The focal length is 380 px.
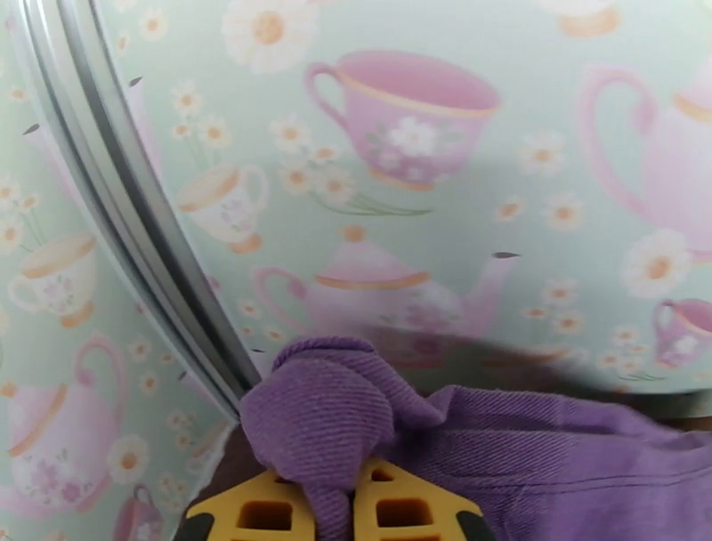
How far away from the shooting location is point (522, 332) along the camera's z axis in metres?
0.164

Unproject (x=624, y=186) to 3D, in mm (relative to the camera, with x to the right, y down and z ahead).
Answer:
(102, -34, 100)

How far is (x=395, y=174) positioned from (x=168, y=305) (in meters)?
0.158

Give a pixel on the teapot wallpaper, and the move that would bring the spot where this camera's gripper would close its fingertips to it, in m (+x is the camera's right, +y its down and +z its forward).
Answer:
(427, 178), offset (0.029, -0.085, 0.040)

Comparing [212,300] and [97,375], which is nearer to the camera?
[97,375]

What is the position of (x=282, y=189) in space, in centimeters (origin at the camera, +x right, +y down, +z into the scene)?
(-2.5, -3.9, 15.5)

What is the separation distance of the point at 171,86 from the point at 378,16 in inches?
3.68

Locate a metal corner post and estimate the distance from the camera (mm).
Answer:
(125, 231), 175 mm

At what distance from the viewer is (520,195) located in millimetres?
121

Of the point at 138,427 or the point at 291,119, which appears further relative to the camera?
the point at 138,427

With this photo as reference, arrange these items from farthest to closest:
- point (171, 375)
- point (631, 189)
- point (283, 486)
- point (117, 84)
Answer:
point (171, 375) > point (117, 84) > point (631, 189) > point (283, 486)

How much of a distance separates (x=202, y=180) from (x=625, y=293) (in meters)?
0.202

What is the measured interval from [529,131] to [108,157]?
186mm

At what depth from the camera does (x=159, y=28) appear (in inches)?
4.45

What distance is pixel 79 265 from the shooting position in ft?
0.560

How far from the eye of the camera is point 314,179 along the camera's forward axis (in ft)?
0.480

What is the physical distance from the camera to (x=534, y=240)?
0.131 m

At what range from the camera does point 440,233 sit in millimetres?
145

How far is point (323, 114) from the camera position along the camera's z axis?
0.411 ft
